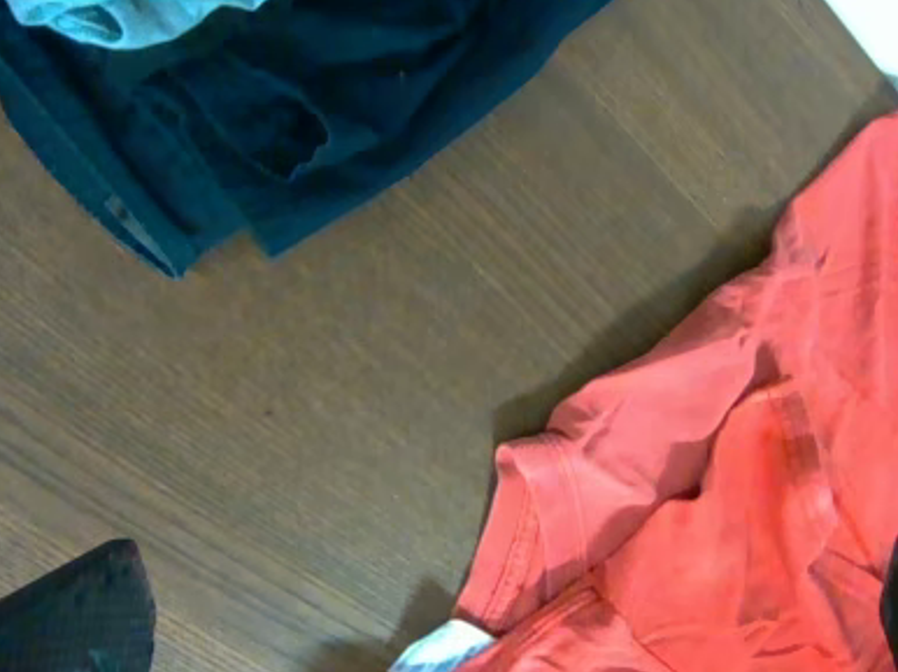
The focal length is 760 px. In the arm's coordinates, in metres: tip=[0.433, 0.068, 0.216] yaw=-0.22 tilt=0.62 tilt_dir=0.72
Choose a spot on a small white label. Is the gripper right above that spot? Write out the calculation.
Small white label: at (457, 642)
Where the gripper would land: (298, 409)
Gap right in the picture ≈ 0.066 m
Gap up in the picture ≈ -0.100 m
Picture right, in the arm's axes = (cos(yaw), sin(yaw)) = (cos(-0.22), sin(-0.22)) = (0.976, -0.218)
Picture up, in the arm's axes = (-sin(yaw), cos(yaw)) = (0.218, 0.976)
Move = gap right × picture right + gap up × picture up = 0.066 × (0.976, -0.218) + (-0.100) × (0.218, 0.976) = (0.043, -0.112) m
New position = tip + move = (0.433, 0.068) + (0.043, -0.112) = (0.476, -0.044) m
Distance to move = √(0.043² + (-0.112)²) = 0.120 m
Lined up (within 0.02 m)? 0.120 ≥ 0.02, so no
